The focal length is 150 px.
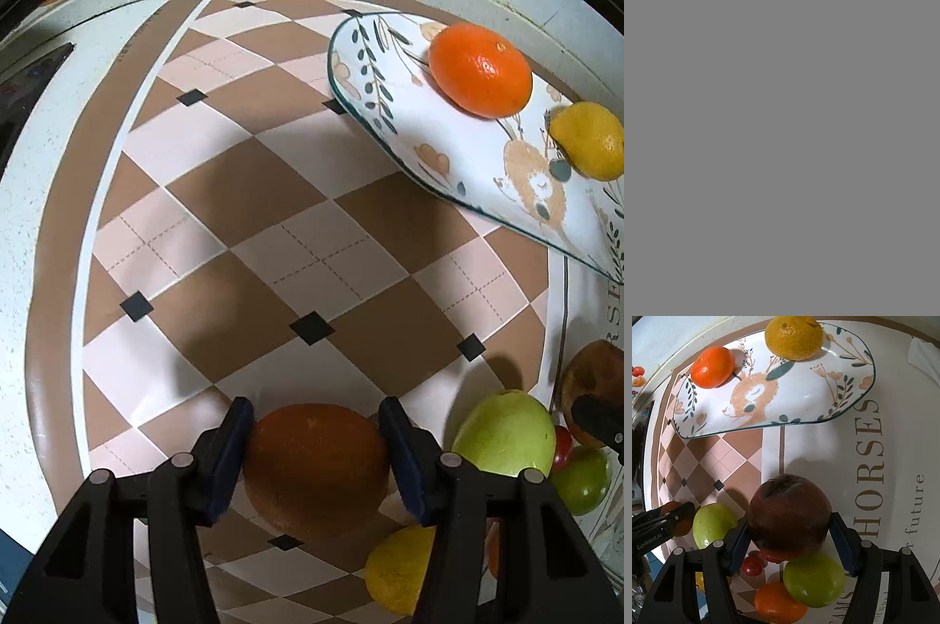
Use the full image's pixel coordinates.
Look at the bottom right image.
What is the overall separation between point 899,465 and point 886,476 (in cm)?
2.0

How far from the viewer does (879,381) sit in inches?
4.72

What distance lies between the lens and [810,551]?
86mm

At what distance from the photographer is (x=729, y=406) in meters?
0.163

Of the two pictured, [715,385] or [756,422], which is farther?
[715,385]

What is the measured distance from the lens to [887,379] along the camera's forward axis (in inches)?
4.59

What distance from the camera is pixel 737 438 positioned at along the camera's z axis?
0.167 metres

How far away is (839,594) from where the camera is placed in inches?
3.55

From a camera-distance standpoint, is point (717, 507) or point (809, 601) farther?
point (717, 507)

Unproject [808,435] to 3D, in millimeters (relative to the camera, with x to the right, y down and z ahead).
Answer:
(22, -35, 143)

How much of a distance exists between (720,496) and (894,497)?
201 mm

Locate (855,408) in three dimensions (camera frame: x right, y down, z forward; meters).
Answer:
(0.070, -0.065, 0.129)

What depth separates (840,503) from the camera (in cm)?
13.2

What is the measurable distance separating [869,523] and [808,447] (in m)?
0.099

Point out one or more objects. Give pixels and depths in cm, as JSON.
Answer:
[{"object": "plate", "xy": [806, 408], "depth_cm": 13.0}]

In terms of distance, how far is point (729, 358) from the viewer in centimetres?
13.4

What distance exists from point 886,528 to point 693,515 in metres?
0.239

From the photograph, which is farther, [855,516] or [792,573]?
[855,516]
